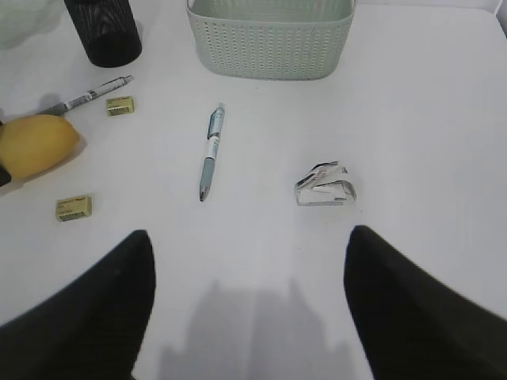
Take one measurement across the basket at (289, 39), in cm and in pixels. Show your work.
Actual size: about 18.4 cm
Opposite edges: (196, 39), (345, 39)
Size in the image = 345 - 196 = 149 px
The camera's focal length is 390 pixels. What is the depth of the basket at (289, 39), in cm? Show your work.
Depth = focal length * actual size / size in the image = 390 * 18.4 / 149 = 48.2 cm
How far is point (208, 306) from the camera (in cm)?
33.4
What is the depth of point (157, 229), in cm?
38.1
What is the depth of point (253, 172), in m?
0.42
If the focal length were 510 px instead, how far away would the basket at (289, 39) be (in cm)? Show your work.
Depth = focal length * actual size / size in the image = 510 * 18.4 / 149 = 63.0 cm
